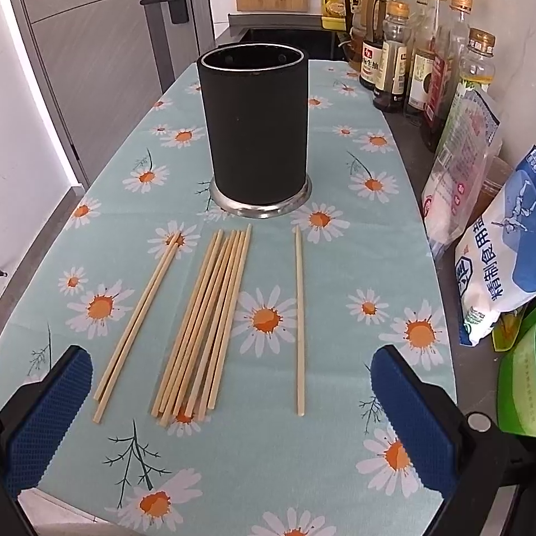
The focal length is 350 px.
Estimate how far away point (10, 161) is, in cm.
136.9
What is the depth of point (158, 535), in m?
0.176
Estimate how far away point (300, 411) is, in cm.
22.9
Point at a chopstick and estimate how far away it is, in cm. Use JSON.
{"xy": [121, 352], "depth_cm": 27.6}
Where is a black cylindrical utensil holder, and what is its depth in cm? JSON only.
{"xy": [255, 88], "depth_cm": 26.9}
